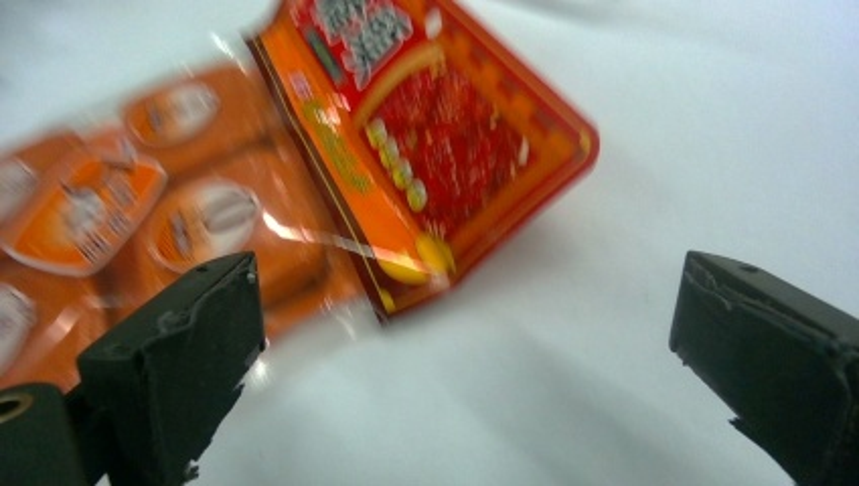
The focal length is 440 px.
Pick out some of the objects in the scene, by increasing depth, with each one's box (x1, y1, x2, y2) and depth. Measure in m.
orange snack package: [0, 259, 107, 391], 0.145 m
orange snack package: [109, 146, 326, 316], 0.164 m
orange snack package: [2, 148, 166, 277], 0.166 m
orange snack package: [124, 63, 276, 180], 0.187 m

